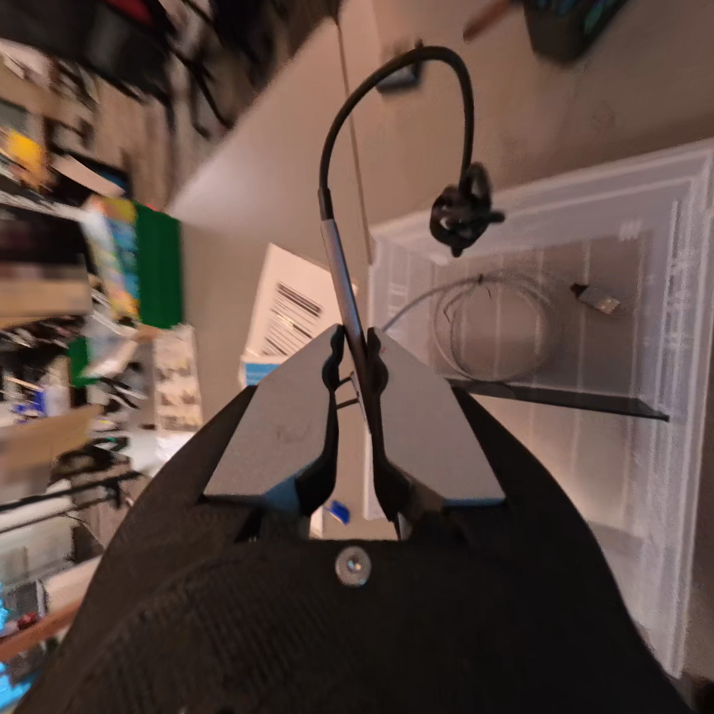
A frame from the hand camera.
1. Could you work out the distance between the slim silver hub near (x=342, y=278) and the silver plug near (x=597, y=301)?
Roughly 9.4 inches.
2. Estimate the camera's range to the slim silver hub near (x=342, y=278).
That's 5.2 inches.
3. Going by depth from the camera, is the spot at (x=283, y=426) the nearer one relative to the silver plug near (x=597, y=301)?
yes
4. depth of the spot at (x=19, y=600)
161.8 inches.
5. Next: the spot at (x=277, y=5) or the spot at (x=638, y=38), which is closer to the camera?
Closer: the spot at (x=638, y=38)
6. As seen in the photo, which lies farther from the camera: the spot at (x=551, y=240) or the spot at (x=124, y=546)?
The more distant is the spot at (x=551, y=240).
7. What's the z-distance of the spot at (x=87, y=576) from the camera?
Close to 163.2 inches.
